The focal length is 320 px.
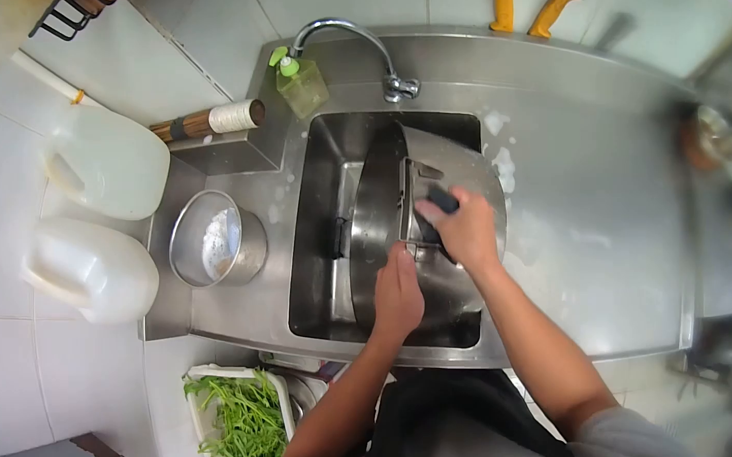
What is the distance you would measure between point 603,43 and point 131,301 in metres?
0.987

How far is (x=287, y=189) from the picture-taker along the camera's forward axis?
0.642 m

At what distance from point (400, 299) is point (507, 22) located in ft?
1.657

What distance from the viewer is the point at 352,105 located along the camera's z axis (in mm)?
668

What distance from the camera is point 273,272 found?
60.4cm

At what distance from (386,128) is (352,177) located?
0.284 metres

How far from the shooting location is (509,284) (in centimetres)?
32.7

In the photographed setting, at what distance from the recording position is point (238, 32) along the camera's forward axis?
484 mm

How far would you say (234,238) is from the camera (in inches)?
20.59

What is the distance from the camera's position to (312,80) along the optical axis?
601 mm

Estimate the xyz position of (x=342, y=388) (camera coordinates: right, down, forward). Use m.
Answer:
(-0.033, 0.194, 0.355)

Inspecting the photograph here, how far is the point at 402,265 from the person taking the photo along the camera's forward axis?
384 millimetres

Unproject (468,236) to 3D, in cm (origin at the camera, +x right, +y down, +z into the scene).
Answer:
(11.6, 0.8, 34.7)

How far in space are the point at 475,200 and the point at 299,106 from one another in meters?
0.463

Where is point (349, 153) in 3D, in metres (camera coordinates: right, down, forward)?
(-0.050, -0.214, 0.898)

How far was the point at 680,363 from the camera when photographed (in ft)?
2.822
